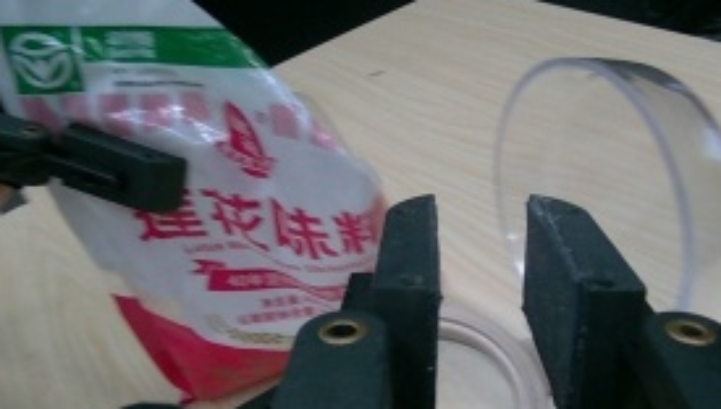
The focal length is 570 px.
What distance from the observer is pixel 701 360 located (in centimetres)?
5.9

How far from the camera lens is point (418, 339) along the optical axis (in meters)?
0.074

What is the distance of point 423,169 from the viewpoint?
0.415 meters

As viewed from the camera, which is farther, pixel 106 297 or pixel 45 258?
pixel 45 258

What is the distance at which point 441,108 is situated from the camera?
47.5 centimetres

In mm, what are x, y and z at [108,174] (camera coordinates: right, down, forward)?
(-83, -10, 202)

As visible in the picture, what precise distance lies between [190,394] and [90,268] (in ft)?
0.532

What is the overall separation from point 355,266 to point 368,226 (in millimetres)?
17

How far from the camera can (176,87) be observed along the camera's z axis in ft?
0.655

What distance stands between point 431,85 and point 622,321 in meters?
0.458

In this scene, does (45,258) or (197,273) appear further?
(45,258)

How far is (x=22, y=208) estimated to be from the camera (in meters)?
0.488

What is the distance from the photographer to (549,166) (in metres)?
0.171

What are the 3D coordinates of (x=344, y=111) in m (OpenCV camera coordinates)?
(-0.012, -0.081, 0.505)

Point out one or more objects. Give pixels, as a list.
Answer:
- clear lid [625,174]

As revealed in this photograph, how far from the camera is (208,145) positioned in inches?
8.08

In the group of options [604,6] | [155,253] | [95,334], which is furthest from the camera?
[604,6]

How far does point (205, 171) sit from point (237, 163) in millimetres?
11
